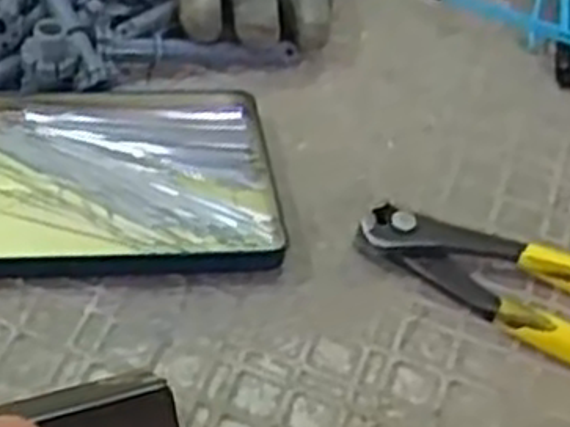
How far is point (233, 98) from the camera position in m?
0.493

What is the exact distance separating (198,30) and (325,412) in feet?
0.634

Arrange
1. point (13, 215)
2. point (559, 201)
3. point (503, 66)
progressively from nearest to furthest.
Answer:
point (13, 215) < point (559, 201) < point (503, 66)

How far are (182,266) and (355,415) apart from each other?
0.289ft

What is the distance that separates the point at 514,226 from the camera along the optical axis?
47.2 cm

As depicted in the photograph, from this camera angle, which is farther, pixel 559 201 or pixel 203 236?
pixel 559 201

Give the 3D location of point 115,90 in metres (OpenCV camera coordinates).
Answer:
(-0.077, -0.056, 0.490)

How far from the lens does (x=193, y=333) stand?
0.407 m

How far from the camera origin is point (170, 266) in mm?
426

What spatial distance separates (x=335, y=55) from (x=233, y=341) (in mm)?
177

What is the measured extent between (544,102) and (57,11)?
0.738ft

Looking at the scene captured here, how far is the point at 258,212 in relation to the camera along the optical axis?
448 millimetres

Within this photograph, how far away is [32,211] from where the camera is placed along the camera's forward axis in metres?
0.432

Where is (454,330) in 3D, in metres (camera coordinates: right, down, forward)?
(0.063, 0.045, 0.431)

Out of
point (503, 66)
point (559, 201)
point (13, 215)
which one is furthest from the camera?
point (503, 66)

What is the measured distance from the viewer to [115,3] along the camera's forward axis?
1.696 ft

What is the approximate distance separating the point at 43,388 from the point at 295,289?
0.109 meters

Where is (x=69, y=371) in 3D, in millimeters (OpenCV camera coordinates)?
(-77, 57, 385)

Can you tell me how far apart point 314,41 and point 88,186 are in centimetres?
13.3

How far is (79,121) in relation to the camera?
0.471 m

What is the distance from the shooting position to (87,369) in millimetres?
387

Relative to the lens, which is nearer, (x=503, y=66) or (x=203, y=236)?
(x=203, y=236)
